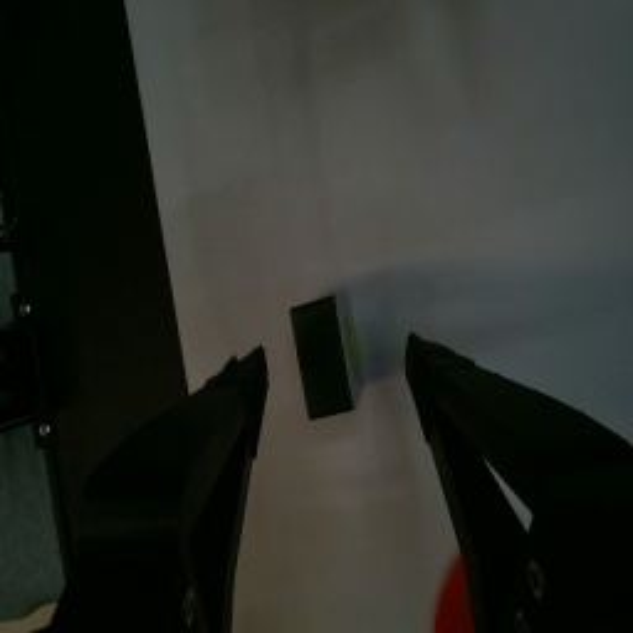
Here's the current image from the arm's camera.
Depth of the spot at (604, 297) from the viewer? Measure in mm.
Approximately 163 millimetres.
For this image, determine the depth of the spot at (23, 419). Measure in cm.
Approximately 21.8 centimetres.
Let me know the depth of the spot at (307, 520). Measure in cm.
Approximately 19.6 centimetres.
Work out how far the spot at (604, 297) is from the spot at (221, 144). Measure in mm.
Approximately 184 millimetres.
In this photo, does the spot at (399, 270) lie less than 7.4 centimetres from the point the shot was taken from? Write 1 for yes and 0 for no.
0
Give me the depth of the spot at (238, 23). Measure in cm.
Approximately 19.1 centimetres.
